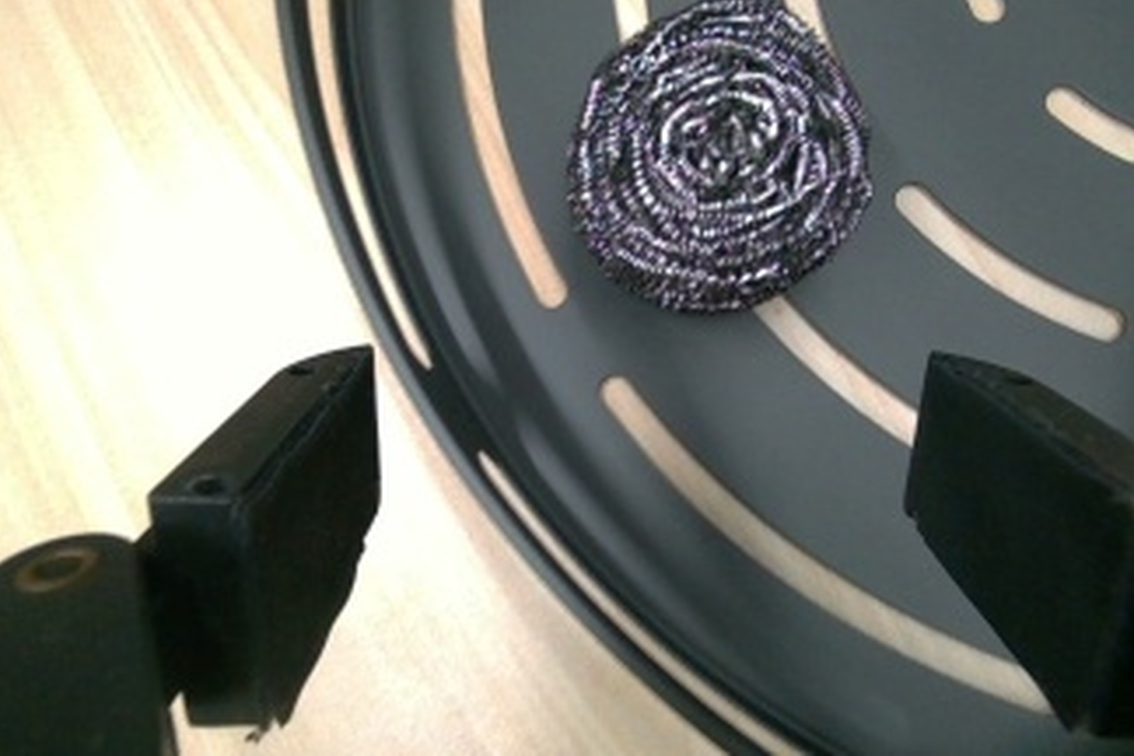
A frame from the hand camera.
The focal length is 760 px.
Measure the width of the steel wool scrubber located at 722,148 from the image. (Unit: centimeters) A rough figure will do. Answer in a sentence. The steel wool scrubber located at 722,148 has a width of 6 cm.
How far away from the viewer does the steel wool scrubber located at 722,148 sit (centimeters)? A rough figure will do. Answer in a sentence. Seen from the camera, the steel wool scrubber located at 722,148 lies at a depth of 14 cm.
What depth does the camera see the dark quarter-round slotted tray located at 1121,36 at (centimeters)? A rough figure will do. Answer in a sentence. The range from the camera to the dark quarter-round slotted tray located at 1121,36 is 17 cm.
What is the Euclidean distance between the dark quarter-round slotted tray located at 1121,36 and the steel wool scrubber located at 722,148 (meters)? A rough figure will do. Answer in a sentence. The estimated distance from the steel wool scrubber located at 722,148 to the dark quarter-round slotted tray located at 1121,36 is 0.11 m.
